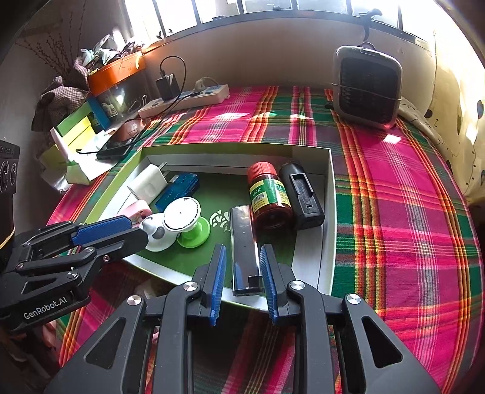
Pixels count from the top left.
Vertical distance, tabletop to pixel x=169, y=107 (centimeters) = 1.6
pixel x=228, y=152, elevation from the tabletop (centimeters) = 2.5
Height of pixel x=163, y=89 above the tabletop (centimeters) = 5.8
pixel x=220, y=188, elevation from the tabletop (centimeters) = 0.0
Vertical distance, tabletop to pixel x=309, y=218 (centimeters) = 1.9
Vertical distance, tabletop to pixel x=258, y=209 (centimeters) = 3.0
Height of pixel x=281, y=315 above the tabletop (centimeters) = 6.1
